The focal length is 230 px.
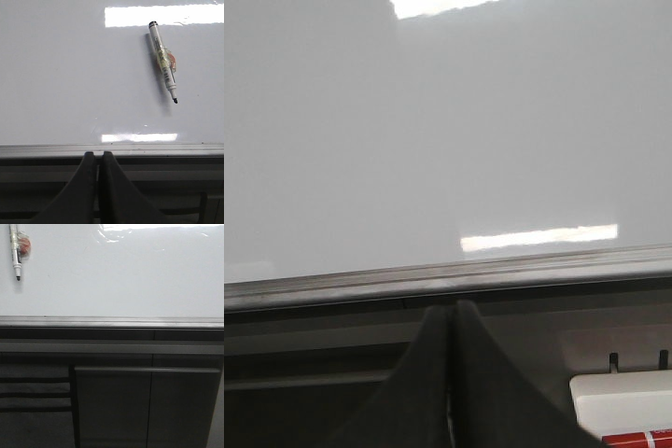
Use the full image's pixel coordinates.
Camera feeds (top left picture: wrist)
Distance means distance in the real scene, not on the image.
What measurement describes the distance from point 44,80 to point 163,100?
0.617ft

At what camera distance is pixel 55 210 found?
0.067 meters

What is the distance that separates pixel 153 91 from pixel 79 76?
119 mm

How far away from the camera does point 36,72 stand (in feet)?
1.165

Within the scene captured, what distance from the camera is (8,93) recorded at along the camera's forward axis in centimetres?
34.3

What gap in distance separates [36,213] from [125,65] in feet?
0.969

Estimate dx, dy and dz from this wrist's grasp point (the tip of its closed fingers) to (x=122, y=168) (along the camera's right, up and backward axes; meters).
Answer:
(0.022, -0.057, -0.239)

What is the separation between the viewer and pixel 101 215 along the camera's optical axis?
102 mm

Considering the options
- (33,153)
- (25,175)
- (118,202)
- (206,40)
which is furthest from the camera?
(206,40)

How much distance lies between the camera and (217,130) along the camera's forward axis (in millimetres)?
368

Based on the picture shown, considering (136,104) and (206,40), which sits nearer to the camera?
(136,104)

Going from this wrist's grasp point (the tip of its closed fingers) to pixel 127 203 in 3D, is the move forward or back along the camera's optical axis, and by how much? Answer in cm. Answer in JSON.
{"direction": "back", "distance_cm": 4.5}

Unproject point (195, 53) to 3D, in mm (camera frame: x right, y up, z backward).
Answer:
(139, 97, -390)

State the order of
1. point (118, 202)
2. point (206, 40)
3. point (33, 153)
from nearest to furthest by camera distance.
point (118, 202), point (33, 153), point (206, 40)

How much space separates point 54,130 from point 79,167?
25.7cm

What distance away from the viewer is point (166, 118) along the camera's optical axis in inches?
14.32

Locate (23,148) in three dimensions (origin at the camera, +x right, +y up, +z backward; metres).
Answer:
(-0.127, -0.052, -0.328)

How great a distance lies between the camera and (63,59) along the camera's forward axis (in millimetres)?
365

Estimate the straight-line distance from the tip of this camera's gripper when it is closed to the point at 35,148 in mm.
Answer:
238

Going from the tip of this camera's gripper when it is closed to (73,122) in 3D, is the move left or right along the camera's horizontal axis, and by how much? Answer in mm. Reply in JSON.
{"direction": "left", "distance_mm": 50}

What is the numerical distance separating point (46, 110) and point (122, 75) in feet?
0.433

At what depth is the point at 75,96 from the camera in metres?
0.353

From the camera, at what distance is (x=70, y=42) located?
1.222ft

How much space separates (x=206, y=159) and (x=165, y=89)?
122mm

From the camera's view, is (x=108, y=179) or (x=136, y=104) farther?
(x=136, y=104)

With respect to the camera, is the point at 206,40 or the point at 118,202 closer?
the point at 118,202

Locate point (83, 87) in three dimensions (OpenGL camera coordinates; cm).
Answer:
(-4.5, 3.8, -35.7)
